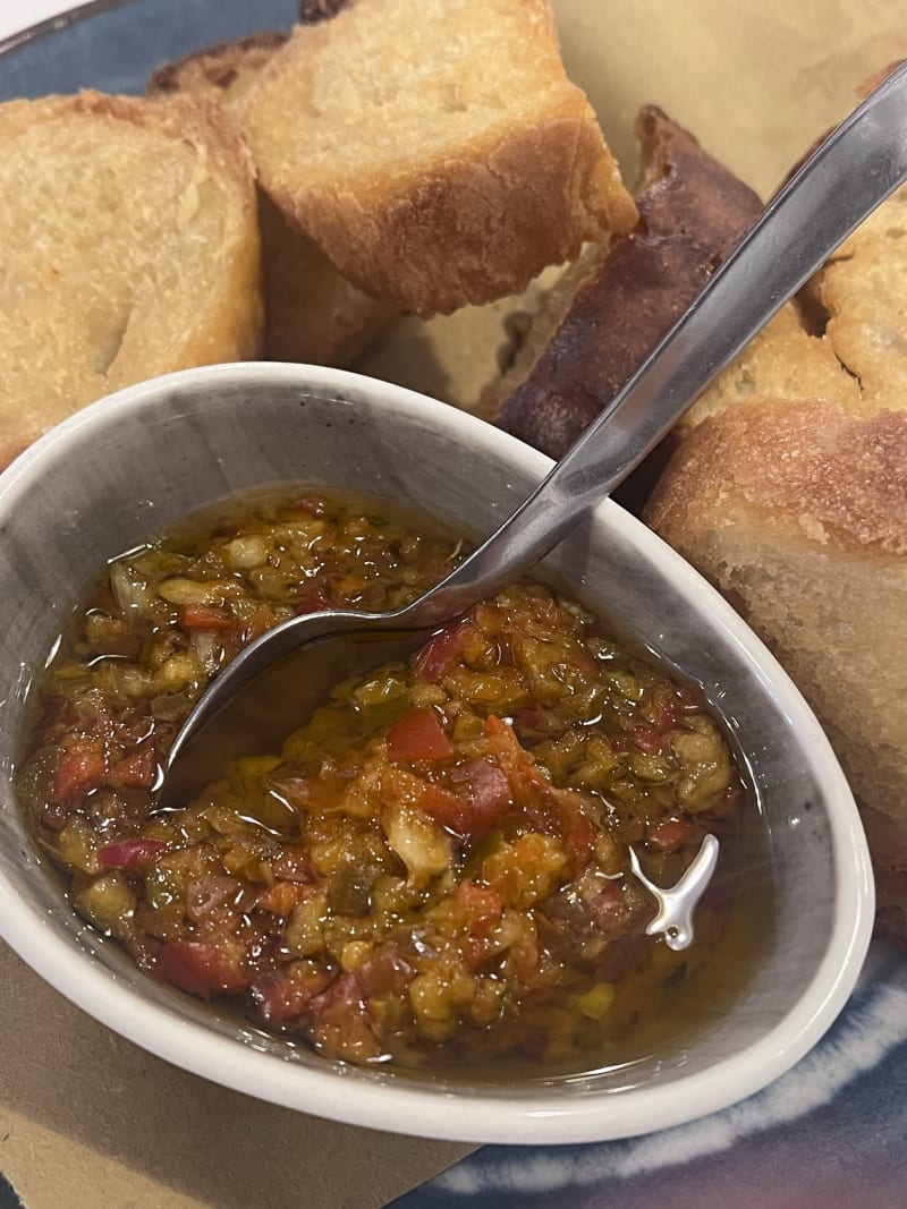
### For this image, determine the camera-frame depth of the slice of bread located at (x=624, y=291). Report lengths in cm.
21 cm

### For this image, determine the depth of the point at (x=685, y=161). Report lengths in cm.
22 cm

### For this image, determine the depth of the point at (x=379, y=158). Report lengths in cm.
21 cm

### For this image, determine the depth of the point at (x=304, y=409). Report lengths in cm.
18 cm

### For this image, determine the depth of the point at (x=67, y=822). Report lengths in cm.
17 cm

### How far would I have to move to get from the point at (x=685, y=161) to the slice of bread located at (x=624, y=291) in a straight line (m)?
0.02 m

